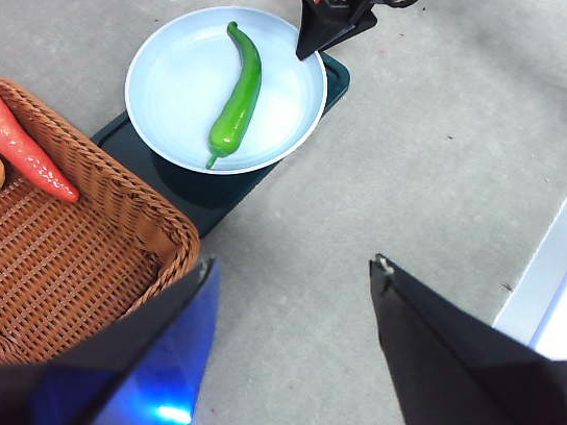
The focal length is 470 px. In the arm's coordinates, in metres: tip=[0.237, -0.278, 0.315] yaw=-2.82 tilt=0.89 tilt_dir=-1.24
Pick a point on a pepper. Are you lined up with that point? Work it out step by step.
Pepper: at (236, 97)
Going straight down, the gripper lands at: (304, 391)
Offset right in the picture ≈ -0.063 m
Offset up in the picture ≈ 0.260 m
Picture right, in the arm's axes = (cos(yaw), sin(yaw)) = (cos(-2.82), sin(-2.82)) = (-0.949, -0.316)
Picture up, in the arm's axes = (-sin(yaw), cos(yaw)) = (0.316, -0.949)
Move = offset right * picture right + offset up * picture up = -0.063 * (-0.949, -0.316) + 0.260 * (0.316, -0.949) = (0.142, -0.227) m
Goal = tip + move = (0.237, -0.278) + (0.142, -0.227) = (0.379, -0.505) m
Length of the move = sqrt(0.142^2 + (-0.227)^2) = 0.268 m
Lined up (within 0.02 m)? 0.268 >= 0.02, so no
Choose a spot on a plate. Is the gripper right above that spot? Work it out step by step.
Plate: at (173, 59)
Going straight down, the gripper lands at: (304, 391)
Offset right in the picture ≈ -0.131 m
Offset up in the picture ≈ 0.311 m
Picture right, in the arm's axes = (cos(yaw), sin(yaw)) = (cos(-2.82), sin(-2.82)) = (-0.949, -0.316)
Picture up, in the arm's axes = (-sin(yaw), cos(yaw)) = (0.316, -0.949)
Move = offset right * picture right + offset up * picture up = -0.131 * (-0.949, -0.316) + 0.311 * (0.316, -0.949) = (0.223, -0.254) m
Goal = tip + move = (0.237, -0.278) + (0.223, -0.254) = (0.460, -0.532) m
Length of the move = sqrt(0.223^2 + (-0.254)^2) = 0.338 m
Lined up (within 0.02 m)? 0.338 >= 0.02, so no
